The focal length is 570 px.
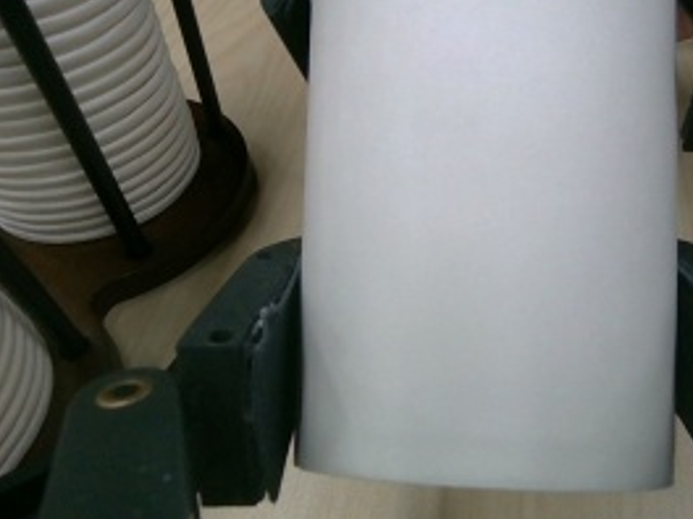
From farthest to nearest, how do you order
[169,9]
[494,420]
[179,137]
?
[169,9], [179,137], [494,420]

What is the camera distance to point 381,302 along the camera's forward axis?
0.230ft

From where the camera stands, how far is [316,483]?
0.515 ft

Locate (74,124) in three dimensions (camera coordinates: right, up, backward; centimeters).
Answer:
(-7.0, 3.6, -15.8)

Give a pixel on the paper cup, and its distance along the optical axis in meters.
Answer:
(486, 190), 0.066 meters

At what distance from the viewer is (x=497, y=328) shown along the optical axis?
64 mm

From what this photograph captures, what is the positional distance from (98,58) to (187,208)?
0.06m

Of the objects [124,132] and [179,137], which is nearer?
[124,132]

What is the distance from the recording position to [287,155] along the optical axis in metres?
0.25

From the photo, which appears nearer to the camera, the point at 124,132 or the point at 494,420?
the point at 494,420

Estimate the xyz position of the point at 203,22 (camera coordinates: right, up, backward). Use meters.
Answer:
(-0.079, 0.133, -0.328)

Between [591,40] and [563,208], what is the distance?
0.068 feet

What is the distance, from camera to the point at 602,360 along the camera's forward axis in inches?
2.53

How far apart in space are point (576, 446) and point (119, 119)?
165 millimetres

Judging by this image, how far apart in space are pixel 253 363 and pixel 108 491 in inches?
0.80

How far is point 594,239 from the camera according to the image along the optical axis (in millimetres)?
66

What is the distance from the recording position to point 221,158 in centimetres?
23.1

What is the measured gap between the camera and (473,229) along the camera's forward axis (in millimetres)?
66
